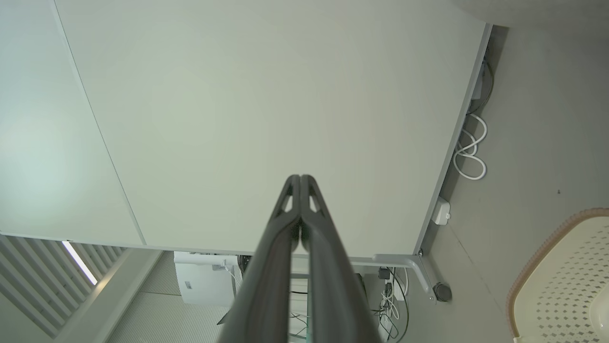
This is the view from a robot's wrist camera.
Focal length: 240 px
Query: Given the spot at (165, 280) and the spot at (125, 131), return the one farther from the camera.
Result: The spot at (165, 280) is deeper.
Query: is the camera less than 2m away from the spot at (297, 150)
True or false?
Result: True.
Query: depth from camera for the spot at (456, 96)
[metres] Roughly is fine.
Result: 0.65m.
